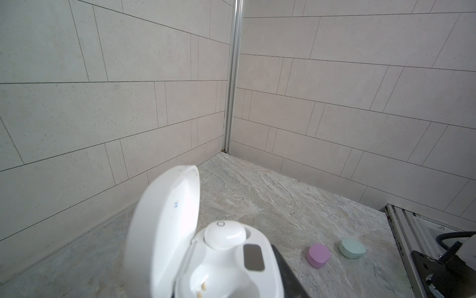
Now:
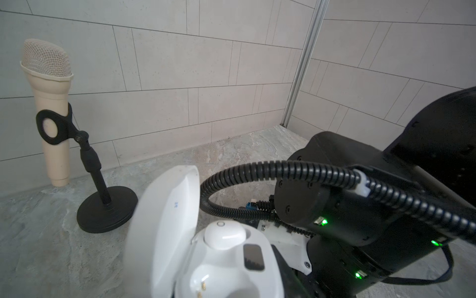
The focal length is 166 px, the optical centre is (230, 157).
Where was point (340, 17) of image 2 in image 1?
[253, 53]
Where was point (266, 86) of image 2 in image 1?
[201, 119]
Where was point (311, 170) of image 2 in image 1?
moved
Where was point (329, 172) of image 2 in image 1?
moved
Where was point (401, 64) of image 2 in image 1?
[306, 90]
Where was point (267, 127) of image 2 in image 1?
[210, 156]
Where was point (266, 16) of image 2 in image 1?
[186, 54]
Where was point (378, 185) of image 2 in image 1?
moved
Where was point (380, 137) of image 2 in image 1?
[306, 149]
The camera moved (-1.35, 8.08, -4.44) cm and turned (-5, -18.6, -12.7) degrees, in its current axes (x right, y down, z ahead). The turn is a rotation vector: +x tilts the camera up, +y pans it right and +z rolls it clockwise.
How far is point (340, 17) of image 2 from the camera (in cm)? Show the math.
Match in image 1: (253, 53)
Lens distortion: small, but non-square pixels can throw off triangulation
Depth by eye ≈ 63.4 cm
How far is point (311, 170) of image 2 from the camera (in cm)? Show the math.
Match in image 1: it moved, so can't triangulate
Depth by eye ≈ 9.3 cm
